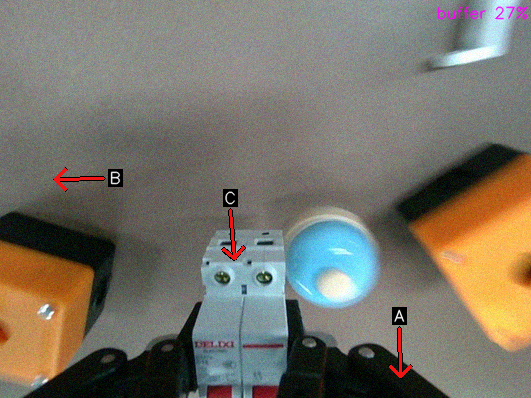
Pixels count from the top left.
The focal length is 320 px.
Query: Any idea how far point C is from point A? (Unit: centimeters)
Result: 7.4 cm
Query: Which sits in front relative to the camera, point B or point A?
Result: Point A
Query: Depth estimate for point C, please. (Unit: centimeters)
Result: 13.8 cm
